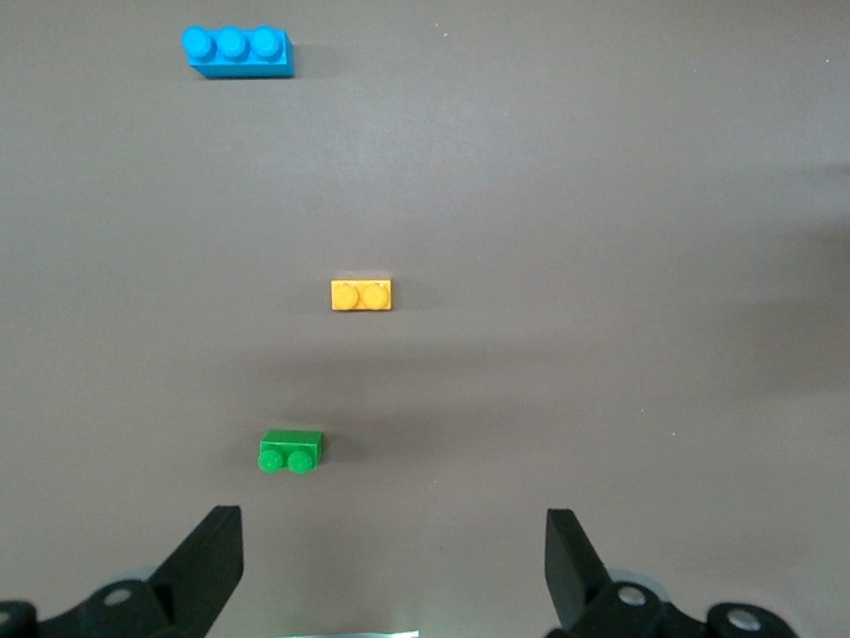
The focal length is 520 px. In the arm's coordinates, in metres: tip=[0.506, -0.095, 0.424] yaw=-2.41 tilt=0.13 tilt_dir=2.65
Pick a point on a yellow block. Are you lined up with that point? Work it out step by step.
Yellow block: at (349, 293)
Where the gripper would land: (402, 299)
Gap right in the image ≈ -0.055 m
Gap up in the image ≈ 0.015 m
Image right, in the arm's axes = (cos(yaw), sin(yaw)) = (cos(-2.41), sin(-2.41)) = (-0.744, -0.668)
Image up, in the arm's axes = (-sin(yaw), cos(yaw)) = (0.668, -0.744)
Move = gap right * image right + gap up * image up = -0.055 * (-0.744, -0.668) + 0.015 * (0.668, -0.744) = (0.051, 0.026) m
Goal = tip + move = (0.506, -0.095) + (0.051, 0.026) = (0.557, -0.069) m
Distance to move = sqrt(0.051^2 + 0.026^2) = 0.057 m
Lined up (within 0.02 m)? 0.057 >= 0.02, so no
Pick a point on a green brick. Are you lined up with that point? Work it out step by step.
Green brick: at (284, 448)
Where the gripper would land: (402, 299)
Gap right in the image ≈ -0.135 m
Gap up in the image ≈ -0.157 m
Image right, in the arm's axes = (cos(yaw), sin(yaw)) = (cos(-2.41), sin(-2.41)) = (-0.744, -0.668)
Image up, in the arm's axes = (-sin(yaw), cos(yaw)) = (0.668, -0.744)
Move = gap right * image right + gap up * image up = -0.135 * (-0.744, -0.668) + (-0.157) * (0.668, -0.744) = (-0.004, 0.207) m
Goal = tip + move = (0.506, -0.095) + (-0.004, 0.207) = (0.502, 0.112) m
Distance to move = sqrt((-0.004)^2 + 0.207^2) = 0.207 m
Lined up (within 0.02 m)? 0.207 >= 0.02, so no
